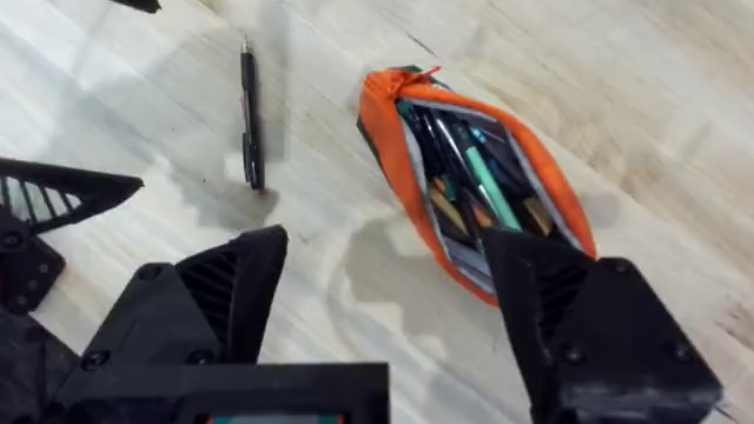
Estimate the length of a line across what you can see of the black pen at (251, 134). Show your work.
Physical size ≈ 14.3 cm
Opposite edges: (245, 38), (255, 188)
Size in the image = sqrt((255 - 245)^2 + (188 - 38)^2) = 150 px
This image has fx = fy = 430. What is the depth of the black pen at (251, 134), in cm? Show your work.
Depth = focal length * physical size / size in the image = 430 * 14.3 / 150 = 41.0 cm
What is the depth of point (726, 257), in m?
0.368
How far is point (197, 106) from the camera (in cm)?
41.5
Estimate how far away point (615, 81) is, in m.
0.374
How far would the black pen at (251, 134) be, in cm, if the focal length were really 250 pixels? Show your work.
Depth = focal length * physical size / size in the image = 250 * 14.3 / 150 = 23.8 cm
